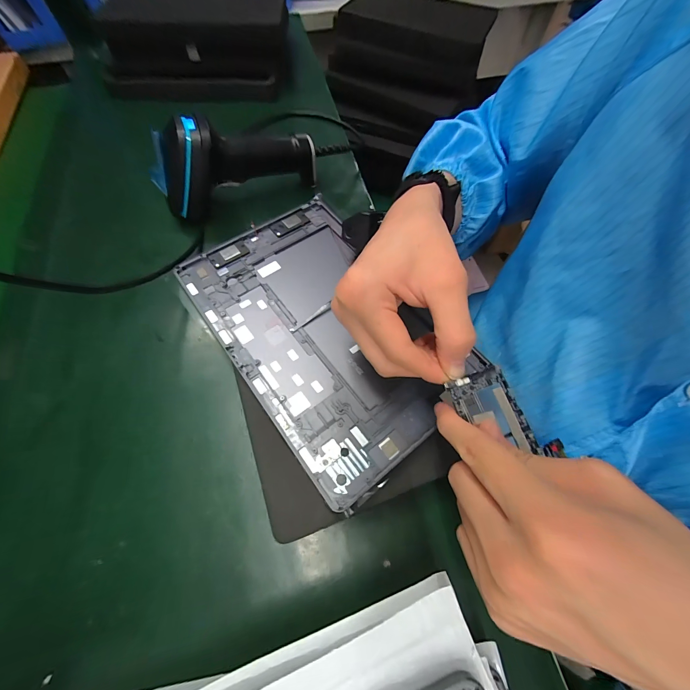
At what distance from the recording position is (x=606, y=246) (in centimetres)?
20.4

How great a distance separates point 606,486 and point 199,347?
28.5 cm

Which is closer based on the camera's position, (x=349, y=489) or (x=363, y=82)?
(x=349, y=489)

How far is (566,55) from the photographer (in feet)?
0.78

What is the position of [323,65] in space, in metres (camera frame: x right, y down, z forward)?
(-0.040, -0.522, 0.572)

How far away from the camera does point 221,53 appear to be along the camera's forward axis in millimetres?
430

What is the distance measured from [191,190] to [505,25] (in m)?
0.93

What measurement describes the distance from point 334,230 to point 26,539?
34.3 cm

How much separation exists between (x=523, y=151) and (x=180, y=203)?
335 millimetres

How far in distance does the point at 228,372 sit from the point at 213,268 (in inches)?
4.03

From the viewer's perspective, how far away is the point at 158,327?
0.28 metres

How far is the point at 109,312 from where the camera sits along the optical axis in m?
0.28

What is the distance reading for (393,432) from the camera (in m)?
0.23

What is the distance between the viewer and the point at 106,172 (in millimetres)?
383

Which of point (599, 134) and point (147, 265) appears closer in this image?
point (599, 134)

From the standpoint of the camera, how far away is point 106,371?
266 mm

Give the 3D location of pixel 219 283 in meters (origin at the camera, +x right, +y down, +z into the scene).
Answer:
(-0.116, -0.057, 0.284)

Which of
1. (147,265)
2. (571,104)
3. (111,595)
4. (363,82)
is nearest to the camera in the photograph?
(111,595)

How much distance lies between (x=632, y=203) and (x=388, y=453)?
0.22 meters

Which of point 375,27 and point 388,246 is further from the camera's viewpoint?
point 375,27

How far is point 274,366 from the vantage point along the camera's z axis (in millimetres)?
251

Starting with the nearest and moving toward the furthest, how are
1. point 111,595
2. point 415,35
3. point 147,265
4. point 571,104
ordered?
point 111,595, point 571,104, point 147,265, point 415,35

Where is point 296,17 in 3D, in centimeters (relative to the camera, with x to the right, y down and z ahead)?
(-9.4, -63.8, 59.6)
